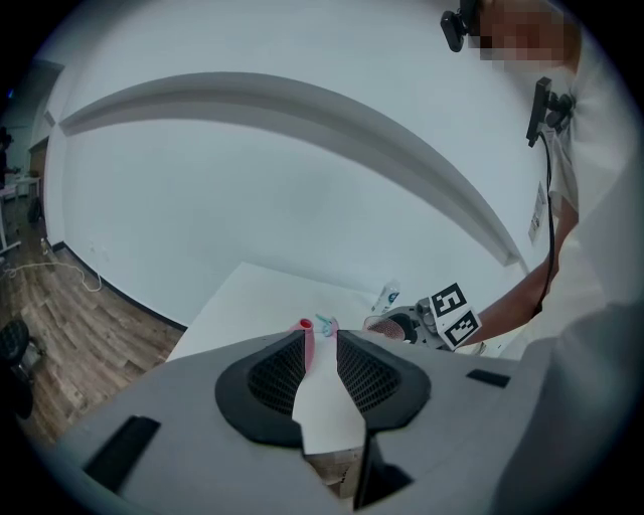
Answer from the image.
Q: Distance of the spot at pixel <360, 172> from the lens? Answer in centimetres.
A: approximately 59.9 cm
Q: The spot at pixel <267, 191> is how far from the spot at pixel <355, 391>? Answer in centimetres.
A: approximately 67.9 cm
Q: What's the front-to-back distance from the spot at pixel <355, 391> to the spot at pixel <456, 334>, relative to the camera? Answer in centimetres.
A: approximately 10.4 cm
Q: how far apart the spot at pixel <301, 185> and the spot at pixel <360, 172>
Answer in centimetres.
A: approximately 26.3 cm
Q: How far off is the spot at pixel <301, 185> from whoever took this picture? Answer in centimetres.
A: approximately 59.7 cm
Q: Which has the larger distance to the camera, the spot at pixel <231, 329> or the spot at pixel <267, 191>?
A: the spot at pixel <267, 191>
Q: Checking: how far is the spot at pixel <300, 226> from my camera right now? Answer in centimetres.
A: approximately 65.6 cm
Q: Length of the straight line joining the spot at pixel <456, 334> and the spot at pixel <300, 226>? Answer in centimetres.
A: approximately 62.5 cm
